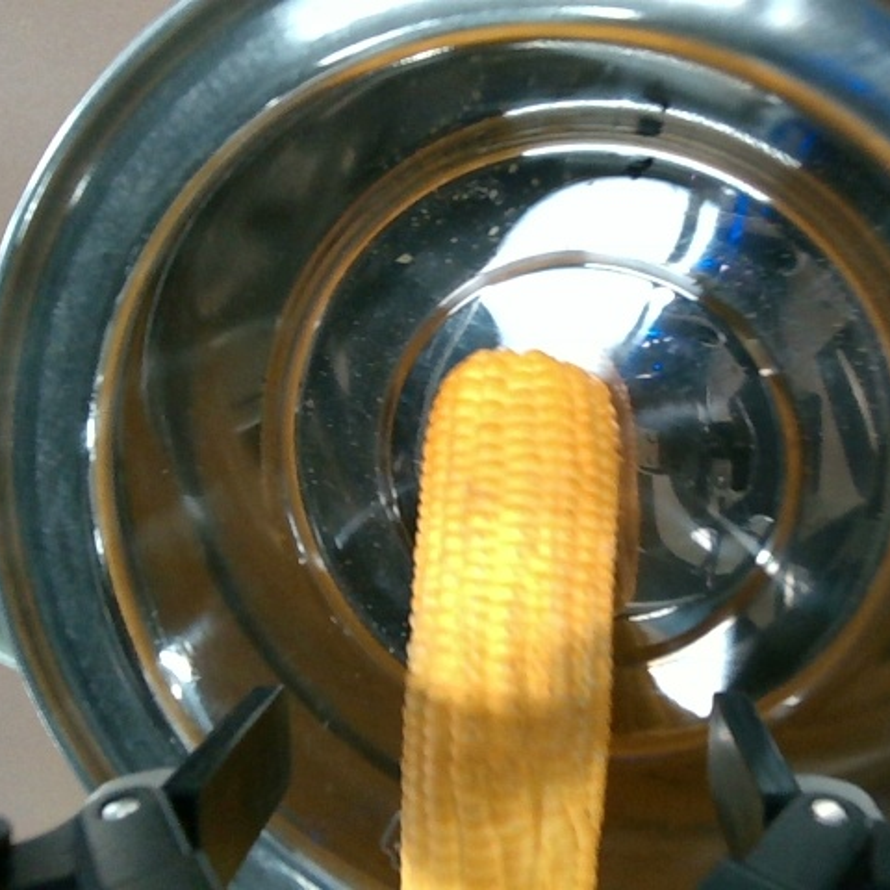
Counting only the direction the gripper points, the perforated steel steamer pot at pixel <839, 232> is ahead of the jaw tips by three centimetres.
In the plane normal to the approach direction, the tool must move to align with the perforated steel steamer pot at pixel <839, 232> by eight centimetres right and eleven centimetres up.
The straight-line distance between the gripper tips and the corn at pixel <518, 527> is four centimetres.
